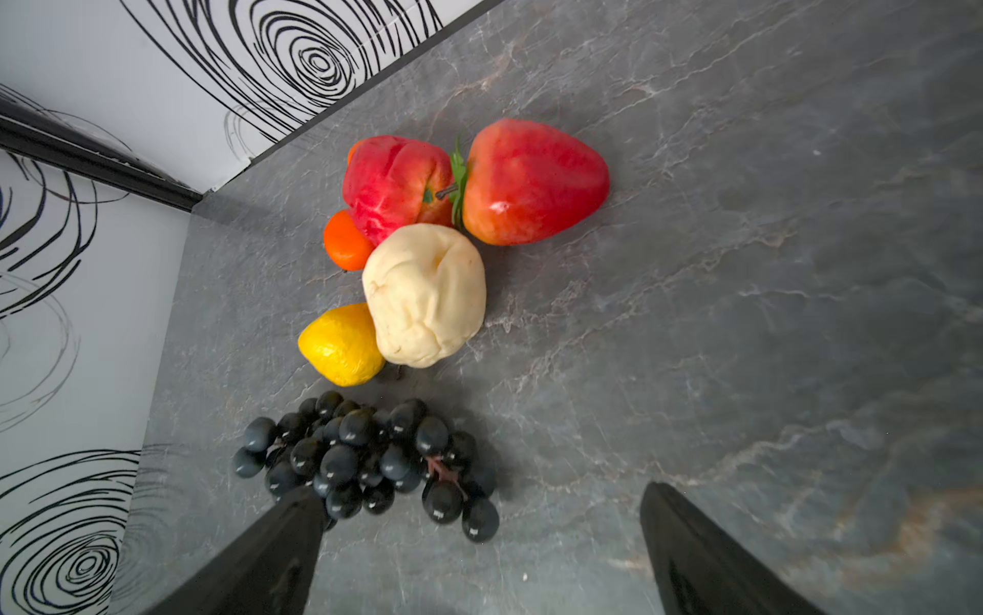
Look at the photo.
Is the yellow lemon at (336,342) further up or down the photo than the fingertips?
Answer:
The yellow lemon at (336,342) is further up in the photo.
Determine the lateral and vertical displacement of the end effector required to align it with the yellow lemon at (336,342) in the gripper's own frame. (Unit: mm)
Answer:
Move 91 millimetres to the left and 25 millimetres down.
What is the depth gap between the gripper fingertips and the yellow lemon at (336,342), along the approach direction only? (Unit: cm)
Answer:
Estimated 11.7 centimetres.
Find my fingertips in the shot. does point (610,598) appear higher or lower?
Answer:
In the shot, point (610,598) appears lower than the fingertips.
